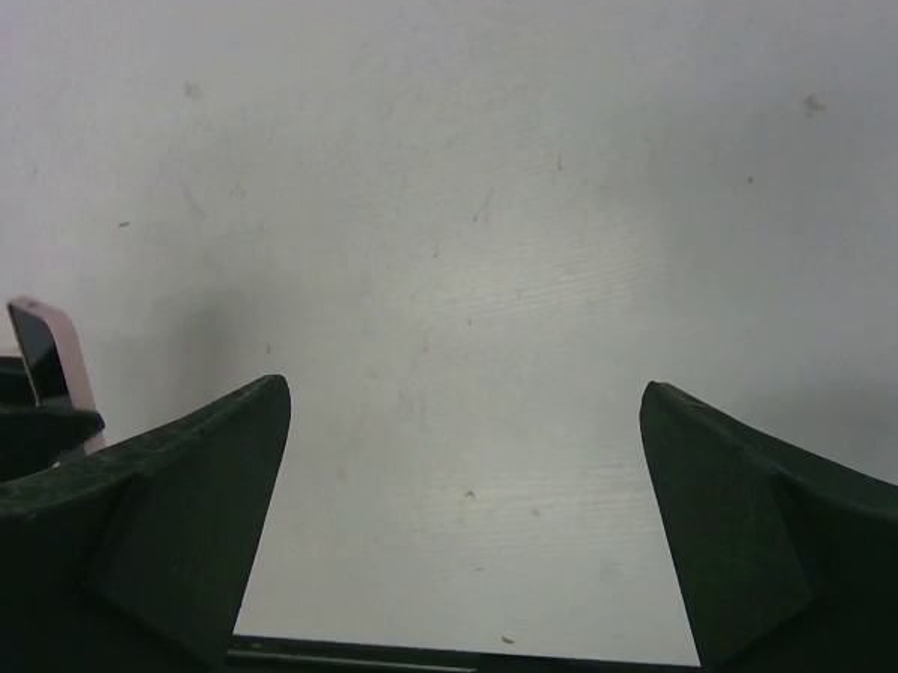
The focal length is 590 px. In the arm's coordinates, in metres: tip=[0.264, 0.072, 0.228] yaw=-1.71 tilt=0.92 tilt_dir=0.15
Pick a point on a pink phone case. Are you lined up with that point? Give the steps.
Pink phone case: pixel (62, 326)
Going straight down, the gripper lands at: (603, 346)
Error right in the picture ≈ -0.306 m
Error up in the picture ≈ 0.012 m
Picture right, in the arm's axes = (cos(yaw), sin(yaw)) = (cos(-1.71), sin(-1.71)) = (-0.139, -0.990)
Picture up, in the arm's axes = (-sin(yaw), cos(yaw)) = (0.990, -0.139)
Move = error right * picture right + error up * picture up = -0.306 * (-0.139, -0.990) + 0.012 * (0.990, -0.139) = (0.054, 0.301) m
New position = tip + move = (0.264, 0.072) + (0.054, 0.301) = (0.318, 0.373) m
Distance to move = sqrt(0.054^2 + 0.301^2) = 0.306 m
Lined up (within 0.02 m)? 0.306 >= 0.02, so no
